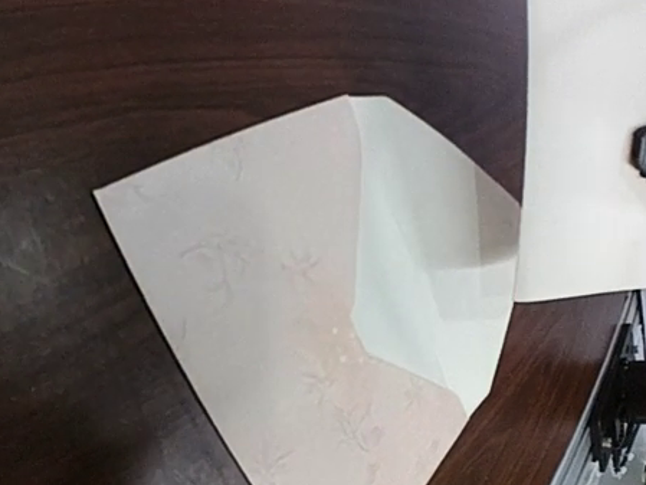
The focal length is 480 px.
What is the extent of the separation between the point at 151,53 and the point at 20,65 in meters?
0.041

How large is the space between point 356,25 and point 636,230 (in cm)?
15.3

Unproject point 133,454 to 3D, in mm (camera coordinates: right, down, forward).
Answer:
(-49, 54, 110)

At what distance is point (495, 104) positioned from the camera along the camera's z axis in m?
0.305

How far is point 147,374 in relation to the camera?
0.386 ft

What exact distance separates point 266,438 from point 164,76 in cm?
11.4

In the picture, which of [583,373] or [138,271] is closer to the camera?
[138,271]

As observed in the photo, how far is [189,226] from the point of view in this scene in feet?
0.436

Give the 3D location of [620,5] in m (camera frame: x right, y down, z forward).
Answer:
(0.110, -0.089, 0.143)

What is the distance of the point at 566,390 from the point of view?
1.082 feet

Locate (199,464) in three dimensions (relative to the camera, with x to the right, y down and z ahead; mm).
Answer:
(-35, 62, 123)

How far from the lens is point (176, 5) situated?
142 mm

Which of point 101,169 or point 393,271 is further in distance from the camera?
point 393,271

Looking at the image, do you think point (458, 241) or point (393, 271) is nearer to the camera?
point (393, 271)

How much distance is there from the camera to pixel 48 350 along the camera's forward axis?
3.96 inches

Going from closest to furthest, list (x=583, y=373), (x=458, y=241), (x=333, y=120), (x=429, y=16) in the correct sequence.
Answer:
(x=333, y=120), (x=458, y=241), (x=429, y=16), (x=583, y=373)

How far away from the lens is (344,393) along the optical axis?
162mm

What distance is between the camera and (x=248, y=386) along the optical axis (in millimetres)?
137

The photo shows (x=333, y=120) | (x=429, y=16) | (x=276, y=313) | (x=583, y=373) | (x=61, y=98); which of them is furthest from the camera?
(x=583, y=373)

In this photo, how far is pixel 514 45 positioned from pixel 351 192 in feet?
0.906

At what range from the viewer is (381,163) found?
0.651ft

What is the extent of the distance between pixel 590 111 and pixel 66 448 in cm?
19.9

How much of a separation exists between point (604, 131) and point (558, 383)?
223mm
